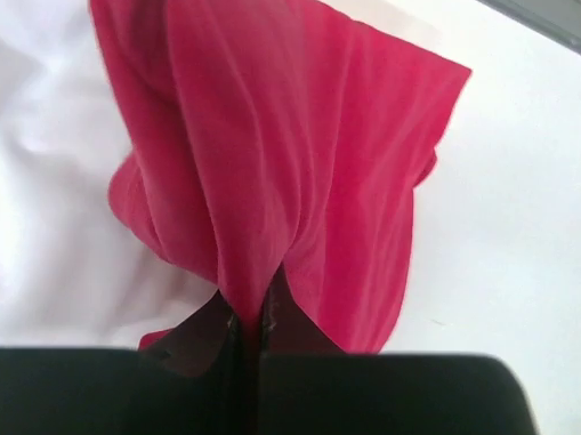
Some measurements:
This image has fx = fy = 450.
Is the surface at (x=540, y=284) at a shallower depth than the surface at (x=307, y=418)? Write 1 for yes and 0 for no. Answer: 0
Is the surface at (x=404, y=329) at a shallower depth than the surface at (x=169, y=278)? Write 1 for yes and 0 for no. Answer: 0
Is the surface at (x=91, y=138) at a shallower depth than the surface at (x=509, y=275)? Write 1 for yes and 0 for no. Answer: 1
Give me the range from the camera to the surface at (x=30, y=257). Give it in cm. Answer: 17.0
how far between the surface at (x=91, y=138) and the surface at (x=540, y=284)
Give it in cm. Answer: 34.2
